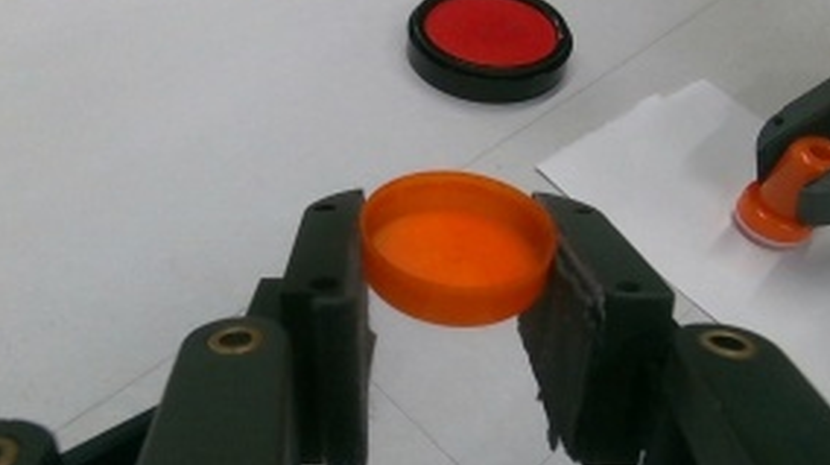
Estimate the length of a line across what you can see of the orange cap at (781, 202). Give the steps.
True size: about 3.5 cm
Edges: (763, 241), (811, 138)
Size in the image = sqrt((811 - 763)^2 + (241 - 138)^2) = 114 px
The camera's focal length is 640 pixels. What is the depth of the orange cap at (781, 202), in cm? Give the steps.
Distance = focal length * true size / size in the image = 640 * 3.5 / 114 = 19.6 cm
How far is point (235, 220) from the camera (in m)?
0.212
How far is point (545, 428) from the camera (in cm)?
17.5
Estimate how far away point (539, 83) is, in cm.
25.3
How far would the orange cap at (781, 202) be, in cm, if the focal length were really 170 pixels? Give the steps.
Distance = focal length * true size / size in the image = 170 * 3.5 / 114 = 5.2 cm
